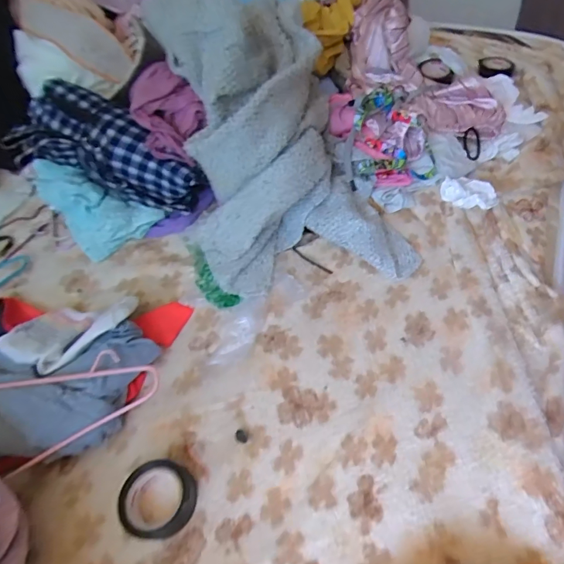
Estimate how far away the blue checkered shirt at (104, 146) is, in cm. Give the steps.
Edges: (15, 127), (202, 189)
Physical size ≈ 27.8 cm
Size in pixels = √((202 - 15)² + (189 - 127)²) = 197 px
Focal length ≈ 450 px
Depth = focal length · physical size / size in pixels = 450 · 27.8 / 197 = 63.5 cm
